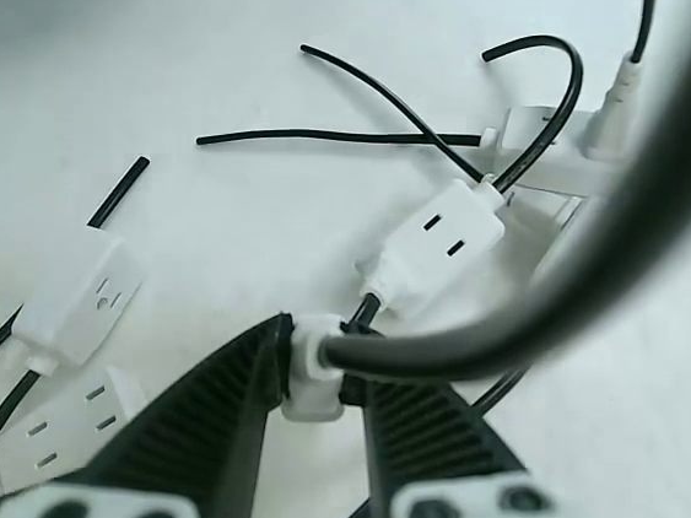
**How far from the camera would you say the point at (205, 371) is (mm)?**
109 mm

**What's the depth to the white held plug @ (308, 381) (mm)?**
123 mm

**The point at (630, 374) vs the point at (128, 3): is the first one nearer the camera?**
Yes

